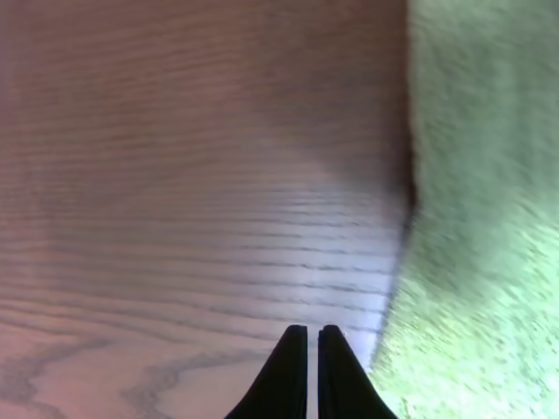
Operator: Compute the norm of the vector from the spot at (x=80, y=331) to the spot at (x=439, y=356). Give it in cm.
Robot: 17.7
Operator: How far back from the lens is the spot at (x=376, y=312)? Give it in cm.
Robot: 14.3
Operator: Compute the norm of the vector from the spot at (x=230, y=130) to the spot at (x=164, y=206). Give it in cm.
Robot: 4.6
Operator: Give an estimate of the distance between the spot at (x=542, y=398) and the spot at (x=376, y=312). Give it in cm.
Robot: 6.5
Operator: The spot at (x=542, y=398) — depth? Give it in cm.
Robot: 12.7
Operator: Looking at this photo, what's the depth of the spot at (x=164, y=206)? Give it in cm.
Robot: 16.9
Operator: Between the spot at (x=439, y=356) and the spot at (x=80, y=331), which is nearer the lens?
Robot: spot at (x=439, y=356)
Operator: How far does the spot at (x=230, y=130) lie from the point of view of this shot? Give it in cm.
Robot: 15.0
